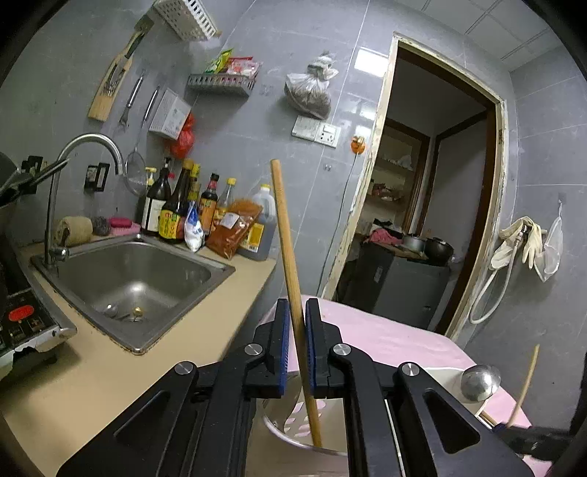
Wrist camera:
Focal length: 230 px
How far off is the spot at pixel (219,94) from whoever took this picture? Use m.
About 0.72 m from the camera.
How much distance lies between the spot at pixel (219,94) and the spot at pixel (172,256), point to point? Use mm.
662 mm
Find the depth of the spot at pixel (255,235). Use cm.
The camera is 72 cm from the spot at pixel (255,235).
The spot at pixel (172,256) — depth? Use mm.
It's roughly 563 mm from the lens.
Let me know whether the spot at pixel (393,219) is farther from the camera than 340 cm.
no
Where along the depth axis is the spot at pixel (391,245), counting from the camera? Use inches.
It's 57 in away.
